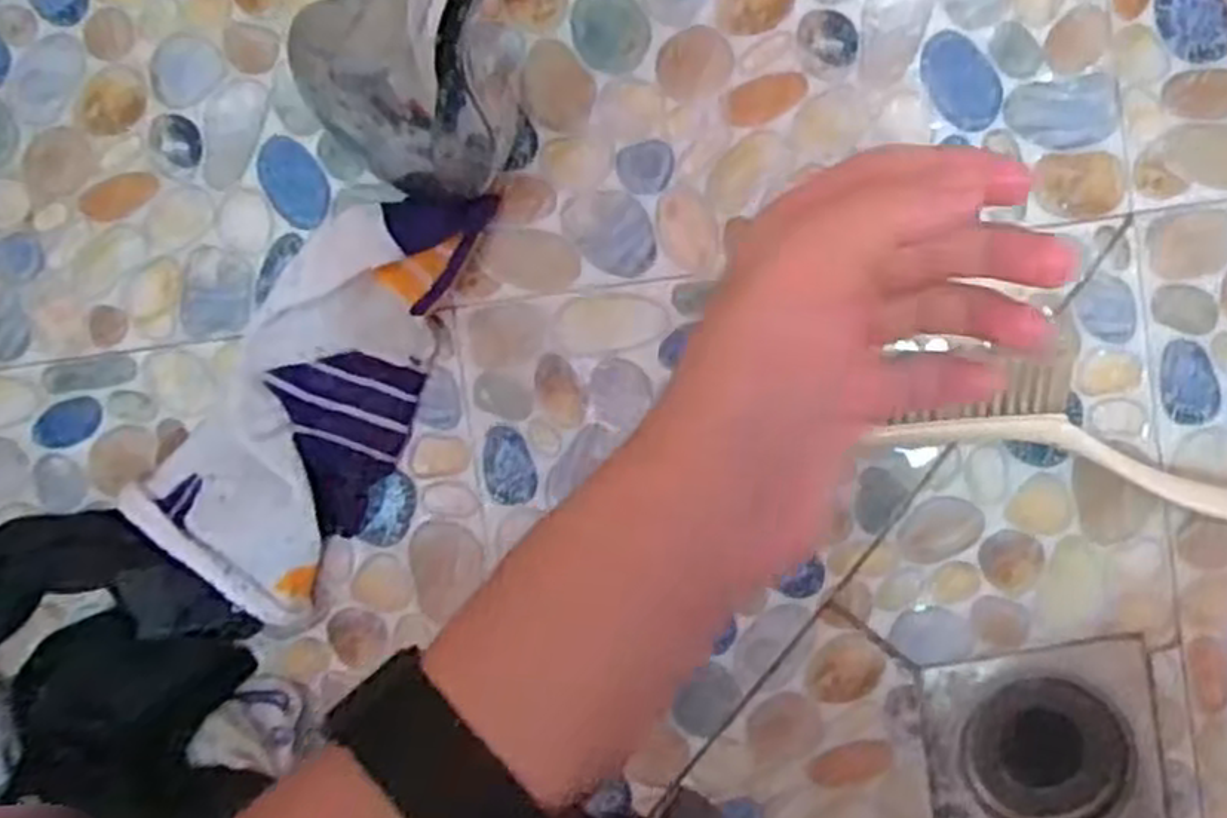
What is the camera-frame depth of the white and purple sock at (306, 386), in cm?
46.8
